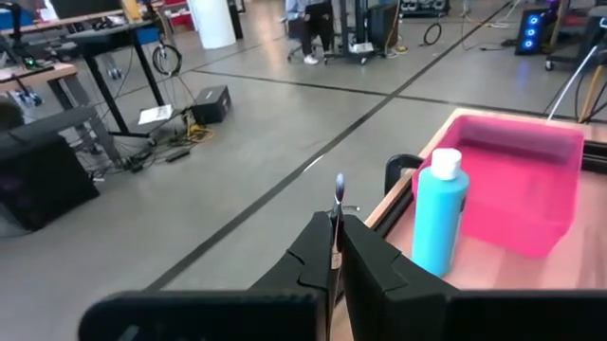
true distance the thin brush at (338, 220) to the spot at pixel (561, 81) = 3.51 m
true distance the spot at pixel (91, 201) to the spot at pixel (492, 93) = 3.36 m
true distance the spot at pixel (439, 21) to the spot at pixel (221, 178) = 4.71 m
